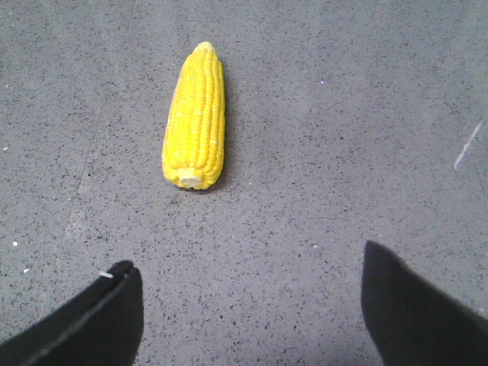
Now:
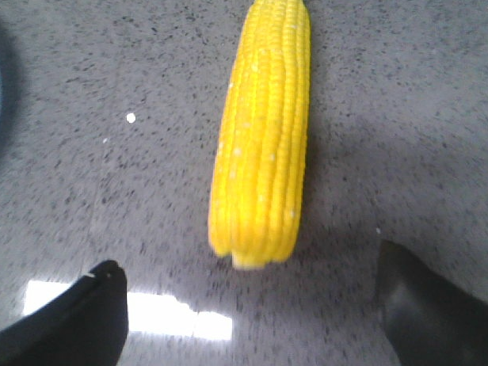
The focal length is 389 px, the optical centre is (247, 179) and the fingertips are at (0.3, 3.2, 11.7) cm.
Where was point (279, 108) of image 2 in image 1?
[203, 92]
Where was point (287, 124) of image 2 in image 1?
[209, 100]
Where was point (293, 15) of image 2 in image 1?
[210, 57]
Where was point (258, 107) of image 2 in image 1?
[190, 93]
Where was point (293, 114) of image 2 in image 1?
[212, 97]
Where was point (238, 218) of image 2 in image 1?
[180, 143]
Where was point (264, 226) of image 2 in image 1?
[196, 145]
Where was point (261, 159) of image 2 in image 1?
[193, 114]
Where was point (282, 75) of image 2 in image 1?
[204, 79]
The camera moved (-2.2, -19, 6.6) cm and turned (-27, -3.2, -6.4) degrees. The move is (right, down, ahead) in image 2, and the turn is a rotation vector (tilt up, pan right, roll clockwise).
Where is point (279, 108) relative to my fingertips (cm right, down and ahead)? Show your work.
In image 1: (203, 92)
Lens distortion: small
Without the rotation = (203, 92) rotated by (27, 3.2, 6.4) degrees = (241, -146)
Disparity in y = -146 - 108 = -254 px
Pixels from centre = -146 - 179 = -325 px
Depth = (focal length * move down - pixels from centre * move ahead) / disparity = (389 * (-19) - (-325) * 6.6) / (-254) = (-7391 - (-2145)) / (-254) = -5246 / (-254) = 20.7 cm
Right of the camera = (x - centre x) * depth / focal length = (279 - 247) * 20.7 / 389 = 1.7 cm
Down from the camera = (y - centre y) * depth / focal length = (108 - 179) * 20.7 / 389 = -3.8 cm
From the fingertips = (right, down, depth) - fingertips = (1.7, -3.8, 20.7) - (0.3, 3.2, 11.7) = (1.4, -7.0, 9.0) cm
If I closed now, would that point be between the fingertips? no
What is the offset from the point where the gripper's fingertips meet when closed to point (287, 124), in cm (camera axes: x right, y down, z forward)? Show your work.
In image 1: (209, 100)
Lens distortion: small
Without the rotation = (209, 100) rotated by (27, 3.2, 6.4) degrees = (248, -133)
Disparity in y = -133 - 124 = -257 px
Pixels from centre = -133 - 179 = -312 px
Depth = (focal length * move down - pixels from centre * move ahead) / disparity = (389 * (-19) - (-312) * 6.6) / (-257) = (-7391 - (-2059.2)) / (-257) = -5331.8 / (-257) = 20.7 cm
Right of the camera = (x - centre x) * depth / focal length = (287 - 247) * 20.7 / 389 = 2.1 cm
Down from the camera = (y - centre y) * depth / focal length = (124 - 179) * 20.7 / 389 = -2.9 cm
From the fingertips = (right, down, depth) - fingertips = (2.1, -2.9, 20.7) - (0.3, 3.2, 11.7) = (1.8, -6.1, 9.0) cm
If I closed now, would that point be between the fingertips? no
